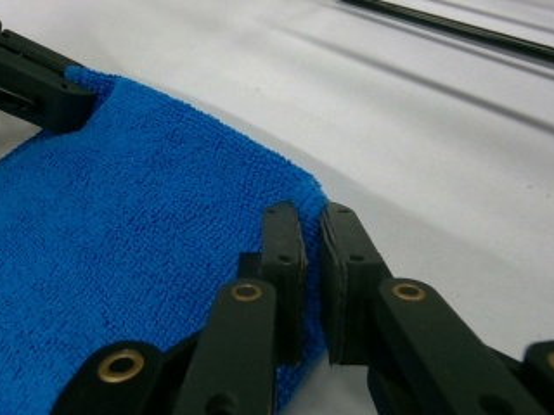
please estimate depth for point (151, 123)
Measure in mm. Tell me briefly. About 141 millimeters.
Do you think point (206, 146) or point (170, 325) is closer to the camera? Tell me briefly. The closer one is point (170, 325).
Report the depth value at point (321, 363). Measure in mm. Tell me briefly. Around 88 millimeters.
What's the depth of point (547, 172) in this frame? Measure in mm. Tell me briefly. 111 millimeters or so.
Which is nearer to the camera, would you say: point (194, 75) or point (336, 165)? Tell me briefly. Point (336, 165) is closer.
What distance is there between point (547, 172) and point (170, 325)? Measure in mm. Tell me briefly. Somewhere around 116 millimeters.
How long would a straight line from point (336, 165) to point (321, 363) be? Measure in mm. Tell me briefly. Roughly 68 millimeters in a straight line.
